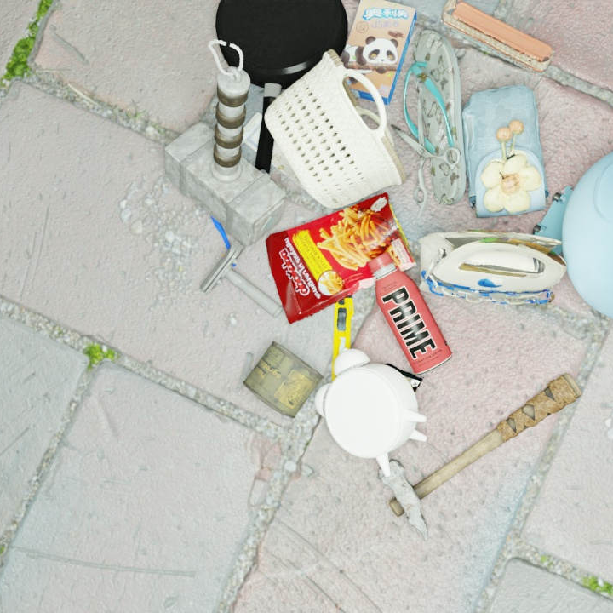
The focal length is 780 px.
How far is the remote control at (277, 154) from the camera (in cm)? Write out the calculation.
Opposite edges: (257, 112), (302, 189)
True size across the view ~ 13.6 cm
Size in pixels = sqrt((302 - 257)**2 + (189 - 112)**2) = 89 px
Depth = focal length * true size / size in pixels = 780 * 13.6 / 89 = 119.2 cm
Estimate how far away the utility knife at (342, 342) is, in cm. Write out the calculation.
Opposite edges: (336, 302), (334, 377)
True size across the view ~ 11.0 cm
Size in pixels = sqrt((336 - 334)**2 + (377 - 302)**2) = 75 px
Depth = focal length * true size / size in pixels = 780 * 11.0 / 75 = 114.4 cm
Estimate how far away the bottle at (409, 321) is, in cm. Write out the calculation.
Opposite edges: (376, 257), (435, 367)
True size across the view ~ 17.8 cm
Size in pixels = sqrt((435 - 376)**2 + (367 - 257)**2) = 125 px
Depth = focal length * true size / size in pixels = 780 * 17.8 / 125 = 111.1 cm
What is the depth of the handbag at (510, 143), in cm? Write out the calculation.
Opposite edges: (495, 88), (512, 215)
True size across the view ~ 18.4 cm
Size in pixels = sqrt((512 - 495)**2 + (215 - 88)**2) = 128 px
Depth = focal length * true size / size in pixels = 780 * 18.4 / 128 = 112.1 cm
